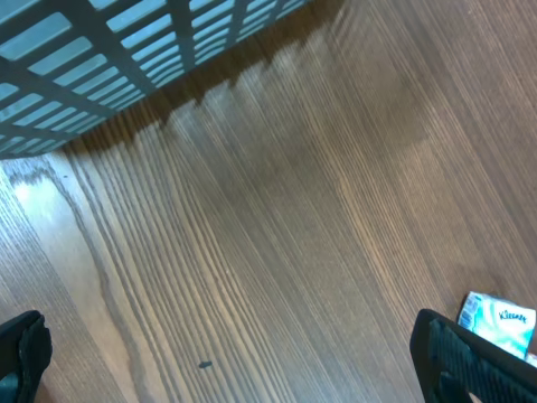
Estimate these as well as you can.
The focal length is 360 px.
Operator: How far left or right should I steer the arm to line up with the light grey slatted basket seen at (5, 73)? In centimetres, please.
Robot: left 9 cm
Operator: After a 10 cm push forward along its pointing axis, is the end effector still shy of the light grey slatted basket? True or false?
Robot: false
Operator: For the light grey slatted basket, give the up-or-down offset from the gripper's boresight in the wrist image. In centimetres, please.
Robot: up 6 cm
